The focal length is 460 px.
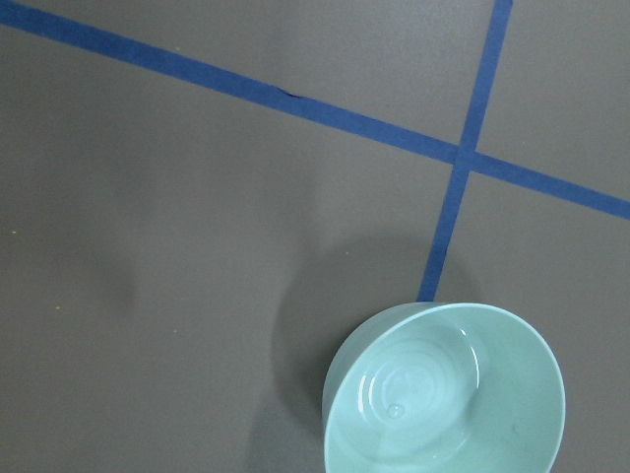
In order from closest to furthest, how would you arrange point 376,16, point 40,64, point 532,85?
point 40,64 < point 376,16 < point 532,85

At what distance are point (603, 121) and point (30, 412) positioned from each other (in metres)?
0.328

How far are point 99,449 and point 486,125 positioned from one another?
25.0cm

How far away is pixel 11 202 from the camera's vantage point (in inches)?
7.68

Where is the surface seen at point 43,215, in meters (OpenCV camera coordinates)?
(-0.118, -0.010, 0.198)

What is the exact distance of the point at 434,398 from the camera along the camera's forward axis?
9.82 inches

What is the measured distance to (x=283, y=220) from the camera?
0.222 metres

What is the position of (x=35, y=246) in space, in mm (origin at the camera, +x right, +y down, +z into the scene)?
(-122, 4, 199)

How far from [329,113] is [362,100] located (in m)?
0.018

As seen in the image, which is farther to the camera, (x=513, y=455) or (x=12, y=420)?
(x=513, y=455)

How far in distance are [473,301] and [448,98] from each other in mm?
109

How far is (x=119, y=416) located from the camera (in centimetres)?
21.7

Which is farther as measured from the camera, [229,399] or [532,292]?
[532,292]

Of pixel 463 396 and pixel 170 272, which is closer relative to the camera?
pixel 170 272

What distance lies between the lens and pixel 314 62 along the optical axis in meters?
0.215

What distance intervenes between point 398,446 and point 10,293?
0.206 metres

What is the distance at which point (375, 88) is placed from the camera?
22.3 centimetres

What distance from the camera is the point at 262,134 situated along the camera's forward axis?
214 millimetres

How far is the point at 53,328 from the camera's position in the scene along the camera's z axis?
205 mm

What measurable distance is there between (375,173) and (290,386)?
0.116m

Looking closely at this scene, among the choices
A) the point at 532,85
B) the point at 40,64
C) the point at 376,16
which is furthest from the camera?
the point at 532,85

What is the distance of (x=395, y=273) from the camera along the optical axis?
23.8cm

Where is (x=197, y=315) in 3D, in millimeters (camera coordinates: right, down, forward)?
(-56, 37, 218)
